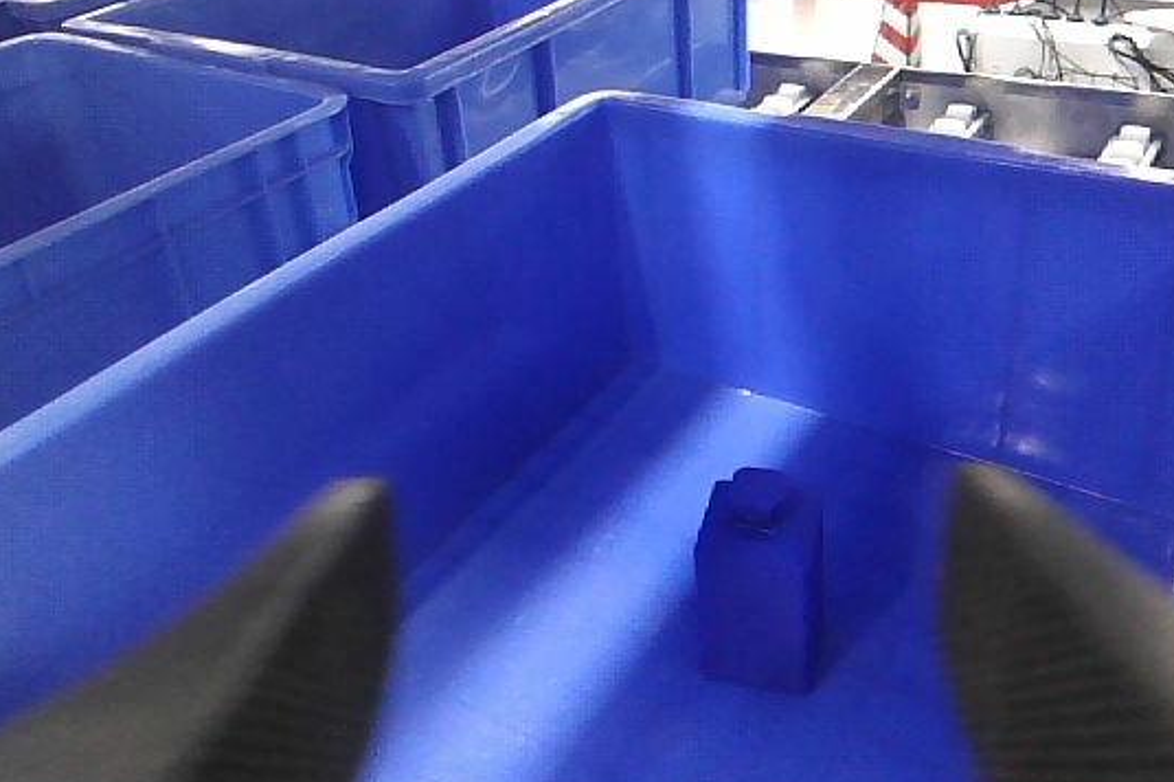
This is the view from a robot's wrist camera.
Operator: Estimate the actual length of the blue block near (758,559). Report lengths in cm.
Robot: About 9.2 cm.
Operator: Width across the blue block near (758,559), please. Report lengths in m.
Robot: The blue block near (758,559): about 0.050 m.
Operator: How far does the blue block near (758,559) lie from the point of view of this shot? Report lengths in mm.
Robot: Its depth is about 417 mm.
